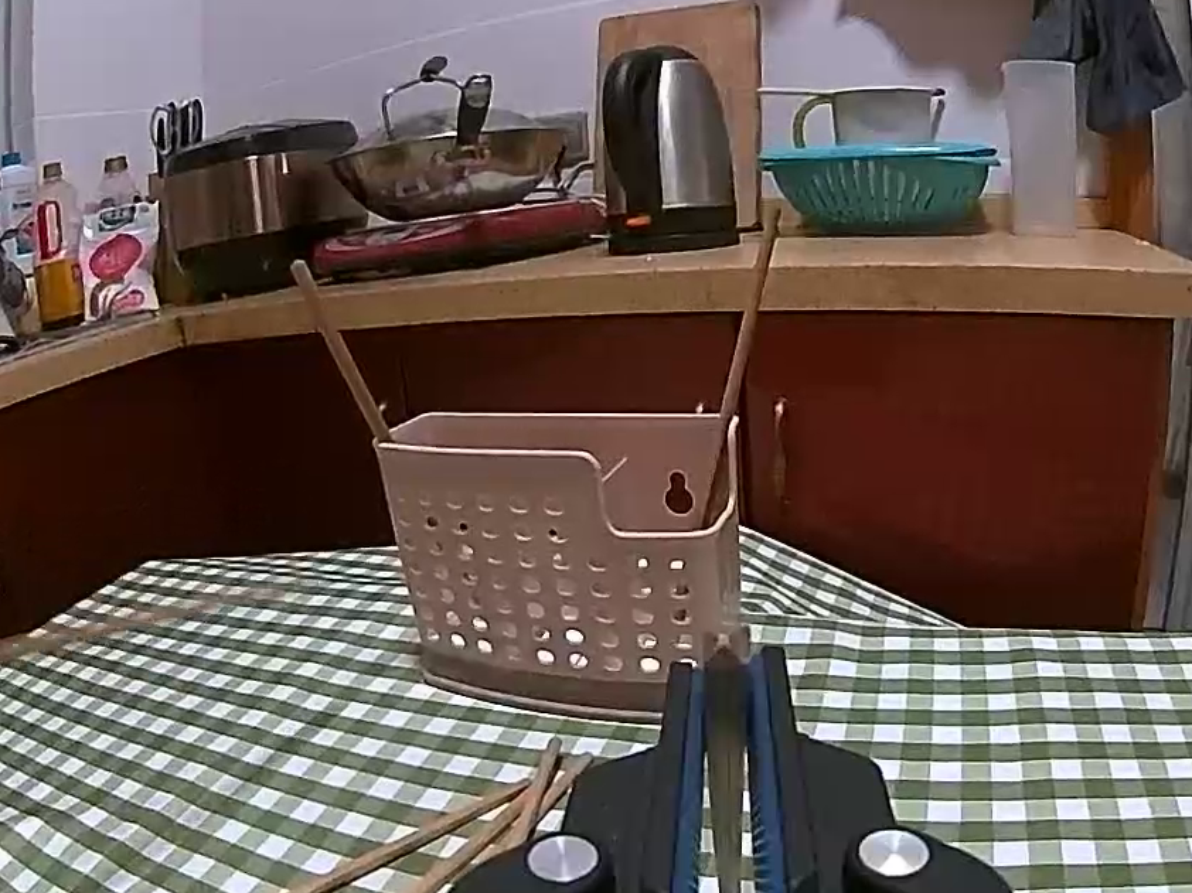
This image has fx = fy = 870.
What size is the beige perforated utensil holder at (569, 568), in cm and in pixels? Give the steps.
Real size ≈ 15.7 cm
Edges: (561, 413), (561, 709)
Size in pixels = 709 - 413 = 296 px
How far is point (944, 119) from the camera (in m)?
1.146
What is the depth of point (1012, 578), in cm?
75.4
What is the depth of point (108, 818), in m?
0.339
